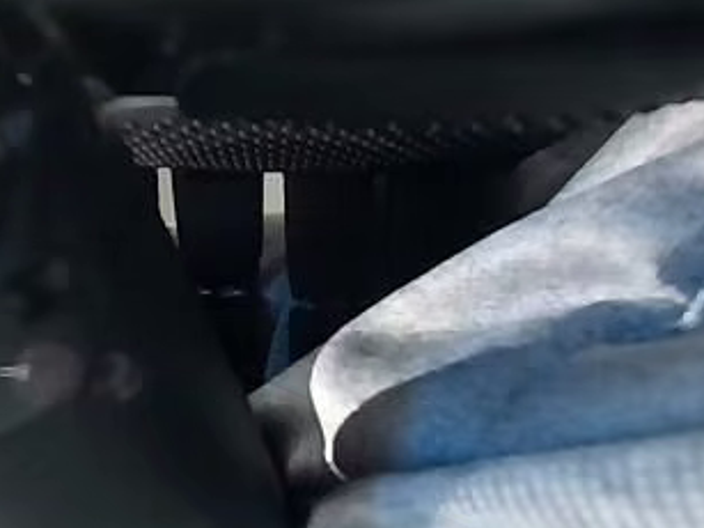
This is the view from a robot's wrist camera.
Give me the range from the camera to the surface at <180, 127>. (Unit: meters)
0.068
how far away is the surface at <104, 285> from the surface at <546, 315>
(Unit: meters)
0.044
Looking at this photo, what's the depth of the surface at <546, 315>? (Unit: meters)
0.073
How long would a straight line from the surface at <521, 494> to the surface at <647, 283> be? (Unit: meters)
0.024
